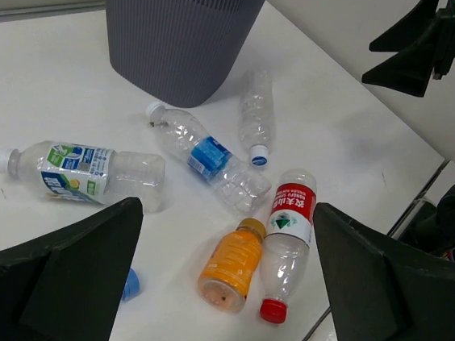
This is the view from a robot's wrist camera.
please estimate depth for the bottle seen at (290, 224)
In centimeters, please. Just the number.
43.0
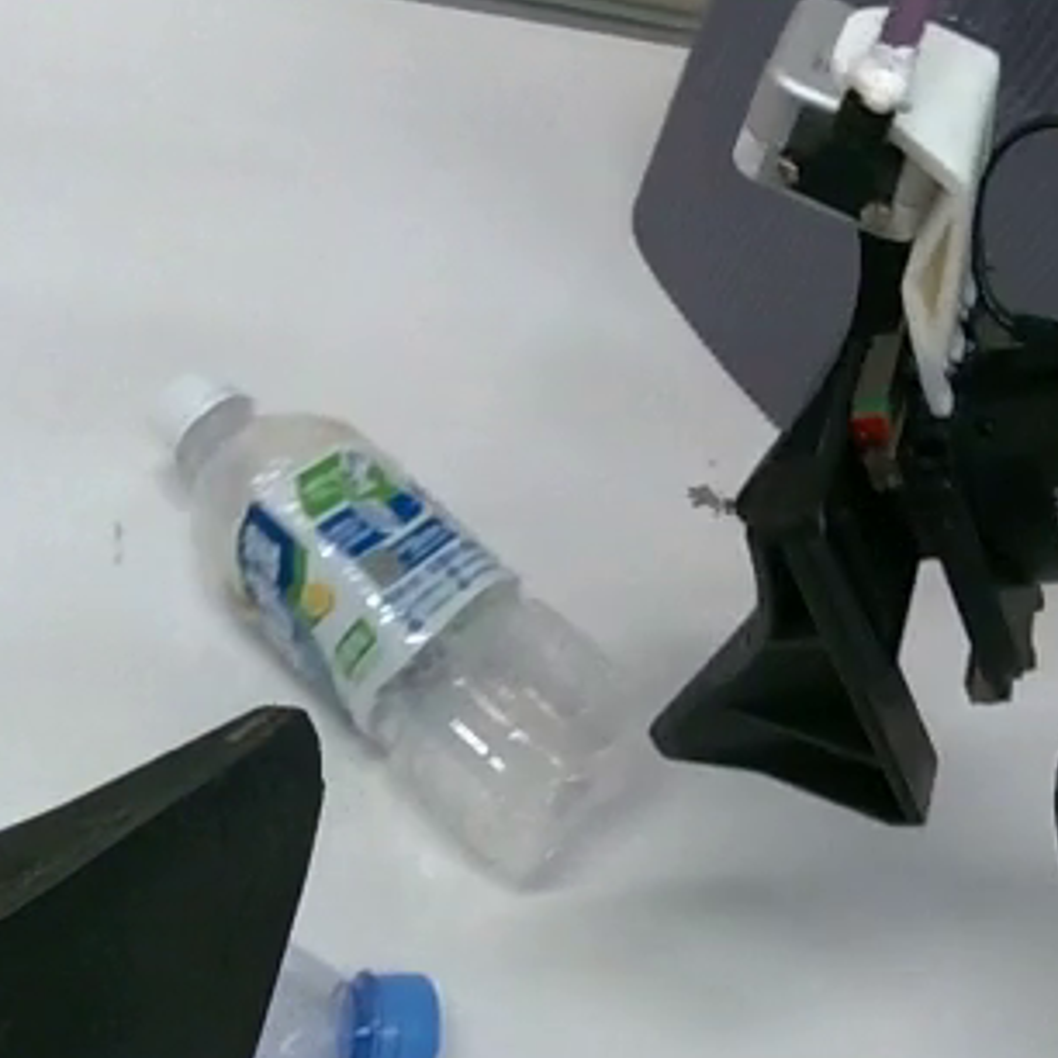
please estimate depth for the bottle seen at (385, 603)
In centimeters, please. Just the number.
41.2
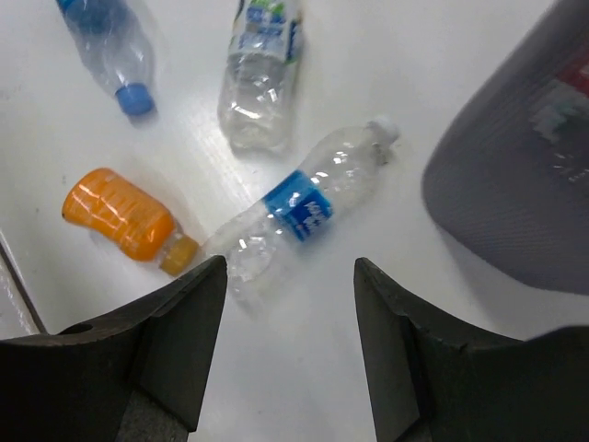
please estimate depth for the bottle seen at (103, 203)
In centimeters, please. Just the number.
31.4
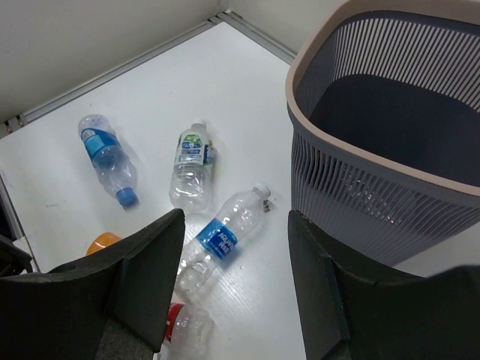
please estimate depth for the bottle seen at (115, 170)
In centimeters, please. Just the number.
58.8
